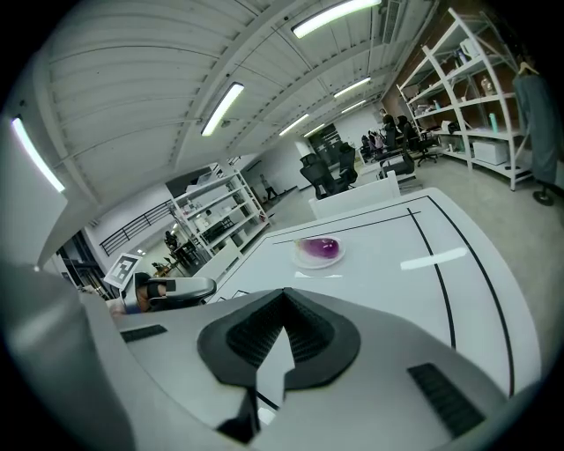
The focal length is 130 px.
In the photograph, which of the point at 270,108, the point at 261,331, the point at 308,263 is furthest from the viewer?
the point at 270,108

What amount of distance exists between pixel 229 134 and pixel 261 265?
4.01 metres

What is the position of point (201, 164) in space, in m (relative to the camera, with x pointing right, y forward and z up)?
(-2.428, 3.312, 1.779)

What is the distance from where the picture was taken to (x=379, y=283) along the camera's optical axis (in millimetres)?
191

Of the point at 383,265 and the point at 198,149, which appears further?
the point at 198,149

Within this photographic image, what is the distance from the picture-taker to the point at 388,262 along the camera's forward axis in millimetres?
213

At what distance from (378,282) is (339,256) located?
115 mm

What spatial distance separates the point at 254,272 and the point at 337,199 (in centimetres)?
43.2

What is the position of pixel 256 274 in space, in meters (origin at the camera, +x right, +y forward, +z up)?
(-0.095, 0.436, -0.170)

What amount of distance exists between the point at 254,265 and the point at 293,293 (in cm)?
43.9

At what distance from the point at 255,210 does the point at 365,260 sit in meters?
3.94

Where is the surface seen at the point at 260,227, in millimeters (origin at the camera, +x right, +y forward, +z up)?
(-694, 3776, -75)

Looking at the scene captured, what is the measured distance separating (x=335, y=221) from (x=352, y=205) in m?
0.11

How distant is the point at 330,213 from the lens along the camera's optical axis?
21.90 inches

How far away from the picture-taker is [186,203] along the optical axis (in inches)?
103.47

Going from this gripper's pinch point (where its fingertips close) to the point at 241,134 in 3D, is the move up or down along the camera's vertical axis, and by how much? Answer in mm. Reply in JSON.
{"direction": "up", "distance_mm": 2747}

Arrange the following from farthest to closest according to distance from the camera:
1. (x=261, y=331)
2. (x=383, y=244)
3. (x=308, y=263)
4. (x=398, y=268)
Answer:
(x=308, y=263), (x=383, y=244), (x=398, y=268), (x=261, y=331)

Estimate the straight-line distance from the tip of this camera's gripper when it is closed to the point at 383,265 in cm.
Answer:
22.6

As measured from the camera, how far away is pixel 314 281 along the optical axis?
28.3cm

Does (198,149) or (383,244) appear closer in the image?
(383,244)

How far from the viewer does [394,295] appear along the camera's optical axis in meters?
0.16

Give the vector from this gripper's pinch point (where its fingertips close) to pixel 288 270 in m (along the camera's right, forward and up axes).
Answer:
(0.018, 0.259, -0.077)

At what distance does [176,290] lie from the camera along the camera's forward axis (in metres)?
0.15

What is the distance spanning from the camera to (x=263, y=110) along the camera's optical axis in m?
2.74

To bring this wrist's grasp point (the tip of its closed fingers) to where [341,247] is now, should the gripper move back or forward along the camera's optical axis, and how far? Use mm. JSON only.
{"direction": "forward", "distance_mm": 221}

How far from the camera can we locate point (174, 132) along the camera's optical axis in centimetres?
179.5

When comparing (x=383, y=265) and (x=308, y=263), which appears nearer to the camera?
(x=383, y=265)
